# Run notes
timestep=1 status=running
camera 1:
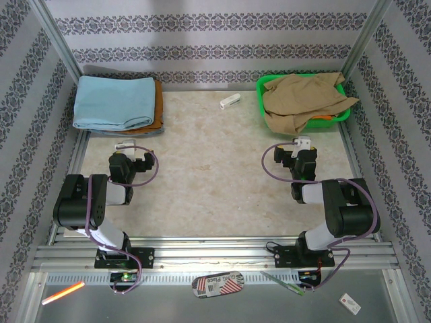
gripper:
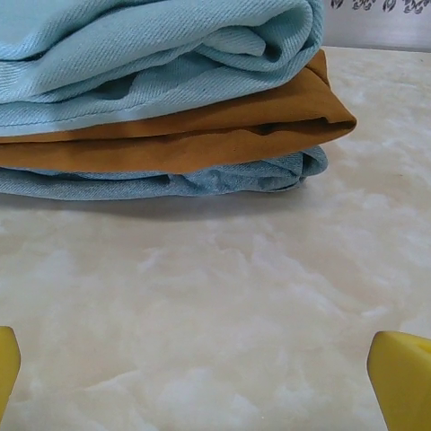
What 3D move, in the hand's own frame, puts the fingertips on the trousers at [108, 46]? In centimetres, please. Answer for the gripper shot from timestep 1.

left: 3.4 cm; up: 7.2 cm; forward: 8.4 cm

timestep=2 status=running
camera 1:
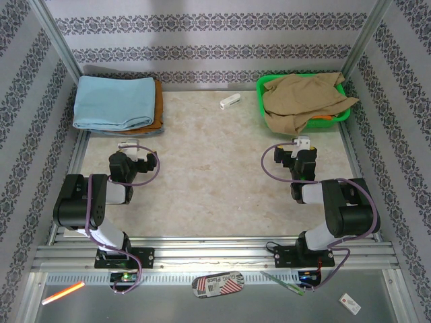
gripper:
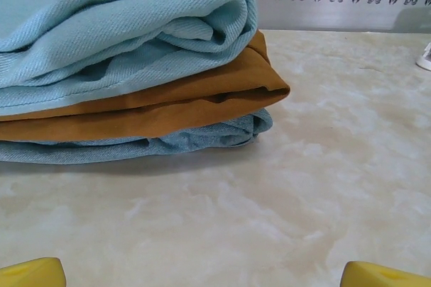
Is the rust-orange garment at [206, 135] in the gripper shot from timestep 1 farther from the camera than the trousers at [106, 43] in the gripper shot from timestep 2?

yes

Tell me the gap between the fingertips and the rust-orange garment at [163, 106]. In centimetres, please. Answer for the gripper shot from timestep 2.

~10.5 cm

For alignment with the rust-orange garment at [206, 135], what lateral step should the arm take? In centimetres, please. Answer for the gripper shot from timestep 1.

right: 0.6 cm

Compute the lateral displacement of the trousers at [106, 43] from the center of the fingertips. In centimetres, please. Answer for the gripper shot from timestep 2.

left: 4.8 cm

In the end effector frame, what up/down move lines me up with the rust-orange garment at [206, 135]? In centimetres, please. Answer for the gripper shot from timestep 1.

up: 3.4 cm

